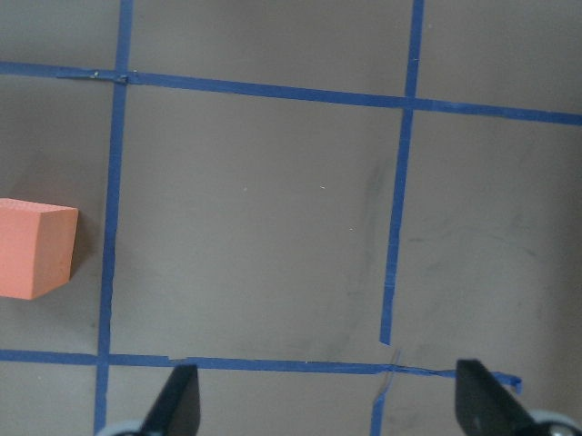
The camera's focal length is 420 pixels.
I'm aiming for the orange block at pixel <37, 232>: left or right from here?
Confirmed: left.
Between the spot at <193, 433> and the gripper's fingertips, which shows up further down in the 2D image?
The spot at <193, 433> is further down in the 2D image.
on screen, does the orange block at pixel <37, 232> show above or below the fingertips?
In the frame, the orange block at pixel <37, 232> is above the fingertips.
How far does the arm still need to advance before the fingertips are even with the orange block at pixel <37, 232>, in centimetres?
Approx. 14 centimetres.
